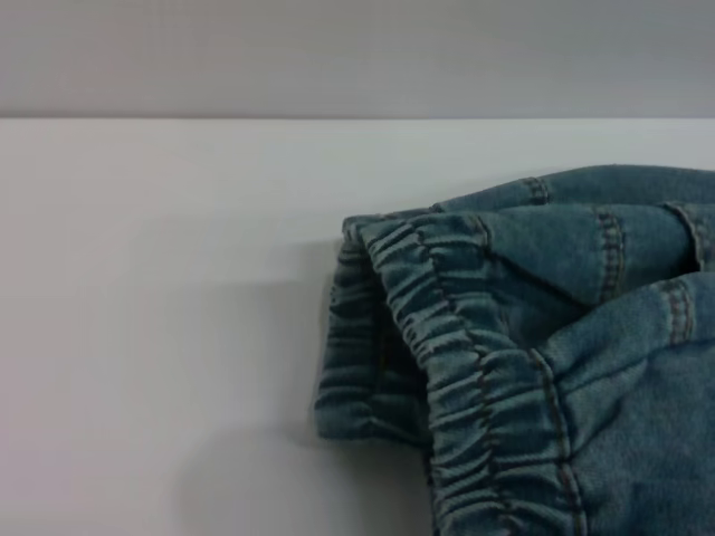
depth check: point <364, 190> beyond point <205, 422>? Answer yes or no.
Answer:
yes
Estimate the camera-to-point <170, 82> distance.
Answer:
13.6 inches
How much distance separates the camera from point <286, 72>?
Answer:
13.6 inches
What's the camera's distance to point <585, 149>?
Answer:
14.8 inches
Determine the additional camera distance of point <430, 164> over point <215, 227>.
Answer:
1.8 inches
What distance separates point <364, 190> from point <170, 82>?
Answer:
4.4 inches
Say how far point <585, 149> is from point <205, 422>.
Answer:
10.0 inches
